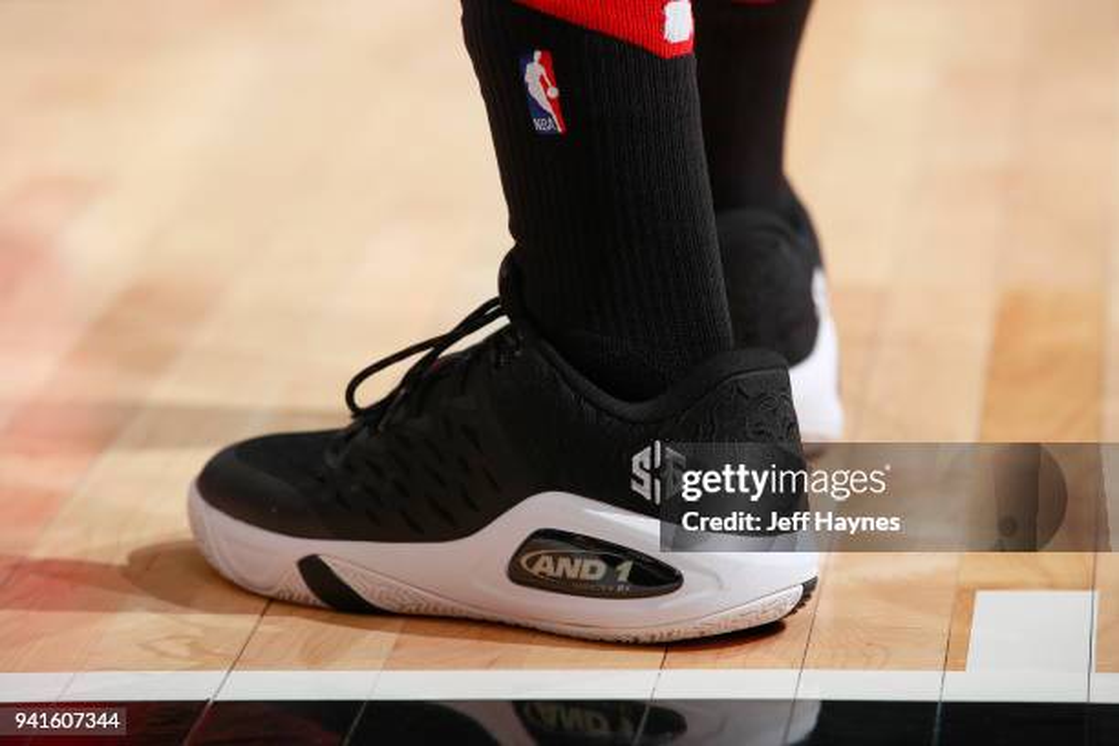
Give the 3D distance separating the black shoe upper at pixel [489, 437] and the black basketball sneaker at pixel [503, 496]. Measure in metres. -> 0.03
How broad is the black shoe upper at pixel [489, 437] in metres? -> 0.12
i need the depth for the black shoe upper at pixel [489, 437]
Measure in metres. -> 1.51
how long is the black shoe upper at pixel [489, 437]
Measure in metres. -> 0.30
